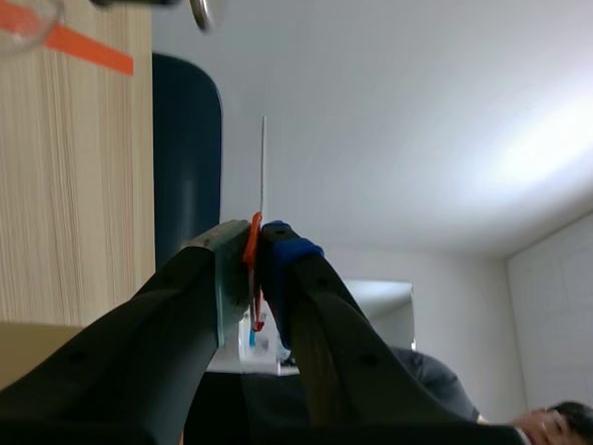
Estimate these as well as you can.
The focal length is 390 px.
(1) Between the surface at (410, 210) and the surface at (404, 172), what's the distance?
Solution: Around 41 cm
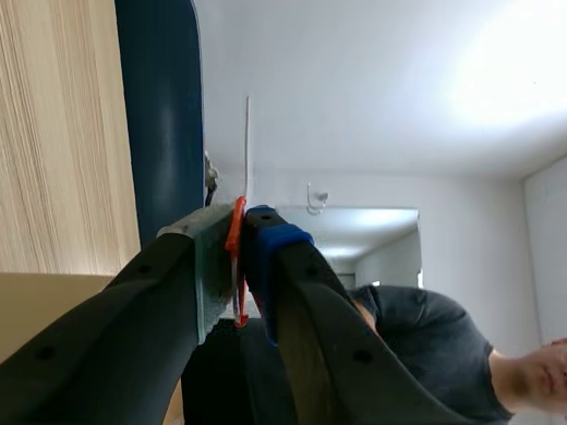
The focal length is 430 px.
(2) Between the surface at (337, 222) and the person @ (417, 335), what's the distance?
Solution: Around 187 cm
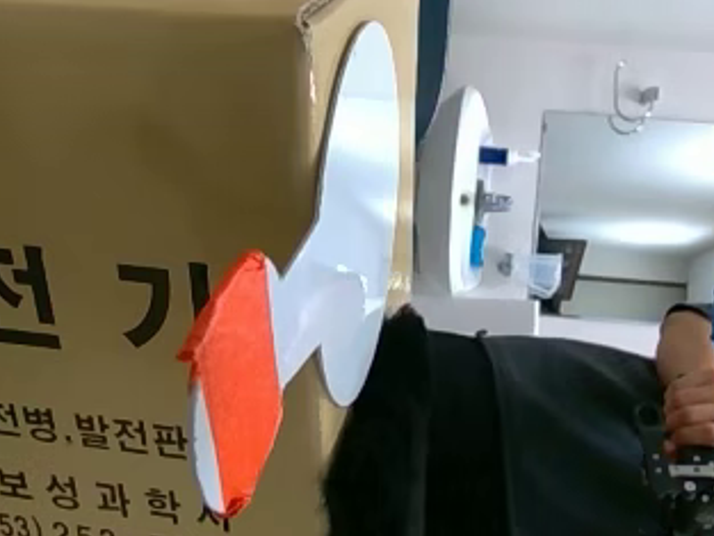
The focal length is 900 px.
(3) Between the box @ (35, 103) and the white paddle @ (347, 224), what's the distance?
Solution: Around 5 cm
